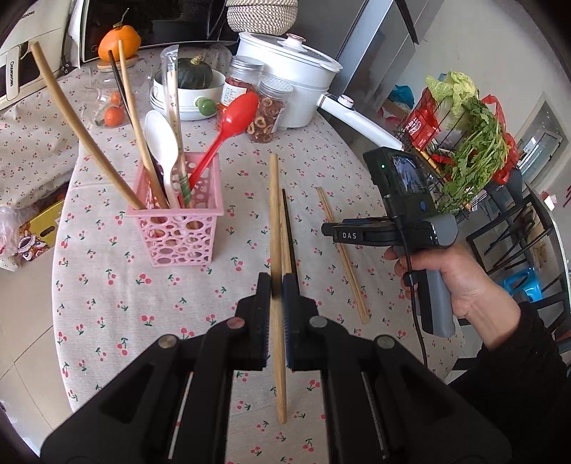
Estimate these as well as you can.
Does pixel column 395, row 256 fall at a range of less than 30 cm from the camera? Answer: Yes.
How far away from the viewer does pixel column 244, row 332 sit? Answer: About 0.073 m.
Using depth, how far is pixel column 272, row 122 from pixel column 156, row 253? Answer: About 0.295 m.
